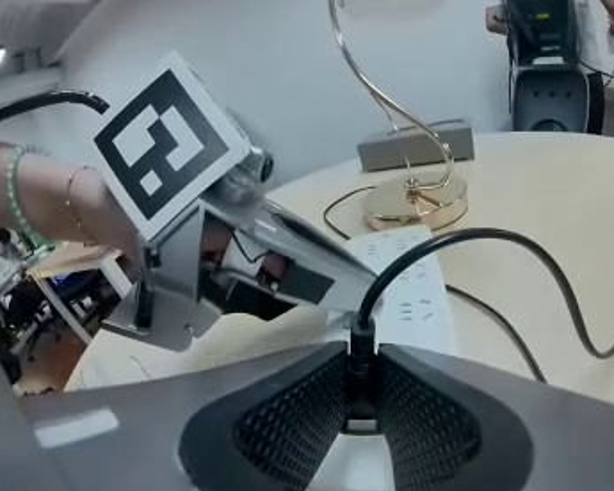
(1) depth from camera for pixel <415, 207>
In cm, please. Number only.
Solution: 31.0
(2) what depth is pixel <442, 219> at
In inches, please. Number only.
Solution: 11.1
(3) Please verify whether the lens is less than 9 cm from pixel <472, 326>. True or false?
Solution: false
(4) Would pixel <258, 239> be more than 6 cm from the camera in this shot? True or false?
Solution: true
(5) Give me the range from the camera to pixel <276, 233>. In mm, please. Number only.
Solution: 148
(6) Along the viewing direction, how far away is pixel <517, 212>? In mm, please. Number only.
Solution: 249
